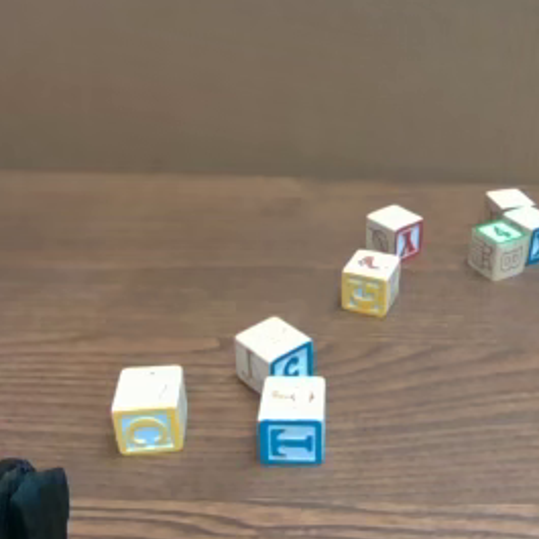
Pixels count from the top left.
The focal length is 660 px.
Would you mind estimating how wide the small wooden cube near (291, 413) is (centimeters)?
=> About 3.0 centimeters
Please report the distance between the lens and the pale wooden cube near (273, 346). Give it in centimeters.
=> About 34.6 centimeters
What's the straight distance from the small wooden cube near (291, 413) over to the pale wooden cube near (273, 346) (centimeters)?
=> About 5.1 centimeters
